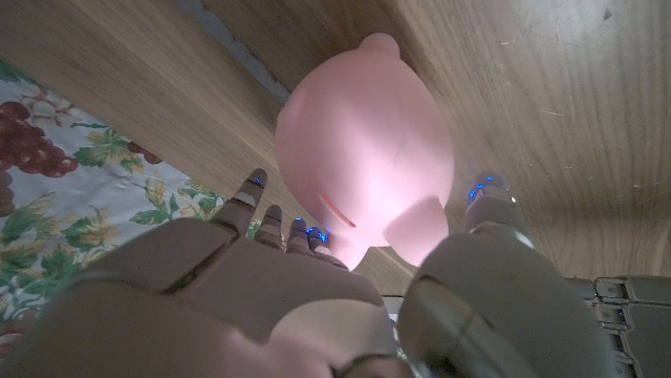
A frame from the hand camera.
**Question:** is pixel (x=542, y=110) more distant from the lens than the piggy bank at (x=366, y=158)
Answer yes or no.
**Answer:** yes

